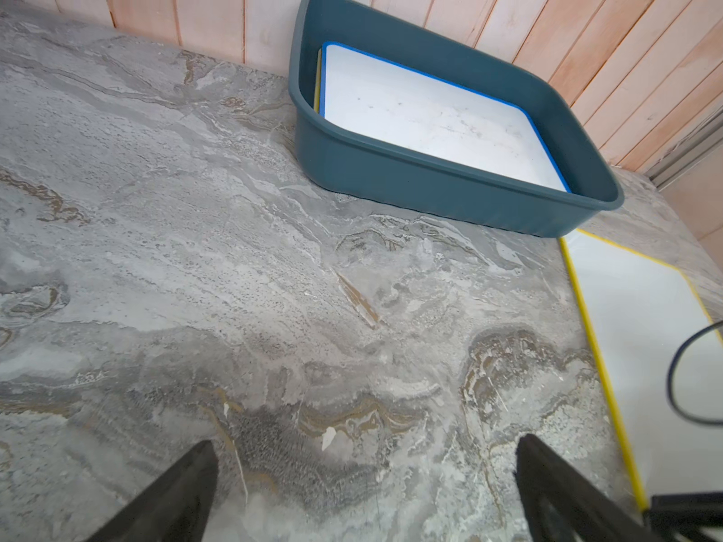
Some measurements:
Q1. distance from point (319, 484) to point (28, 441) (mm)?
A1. around 141 mm

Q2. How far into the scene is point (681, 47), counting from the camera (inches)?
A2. around 16.9 in

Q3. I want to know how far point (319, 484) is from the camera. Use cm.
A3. around 16.8 cm

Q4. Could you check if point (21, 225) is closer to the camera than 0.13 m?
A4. no

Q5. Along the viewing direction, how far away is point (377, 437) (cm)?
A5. around 18.9 cm

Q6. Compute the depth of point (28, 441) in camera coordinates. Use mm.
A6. around 145 mm

